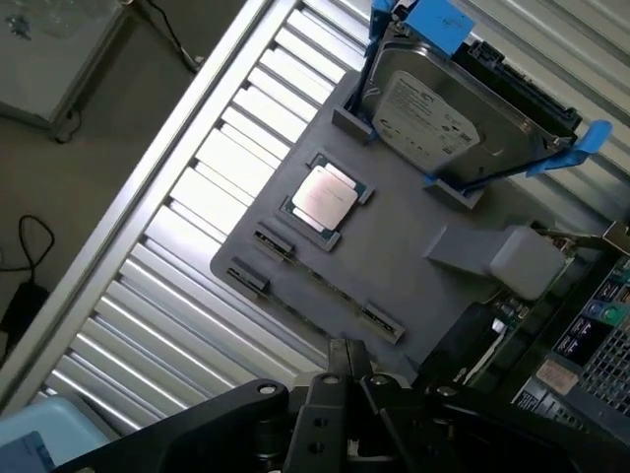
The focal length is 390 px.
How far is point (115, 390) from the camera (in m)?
0.342
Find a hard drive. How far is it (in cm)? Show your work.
Position in the image: (460, 115)
Endpoints: (379, 49), (527, 163)
Apparent span = sqrt((527 - 379)^2 + (163 - 49)^2) = 187 px
Real span: about 9.7 cm
Depth = focal length * real span / apparent span = 390 * 9.7 / 187 = 20.2 cm
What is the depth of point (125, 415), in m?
0.342
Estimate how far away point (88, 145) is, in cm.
117.6
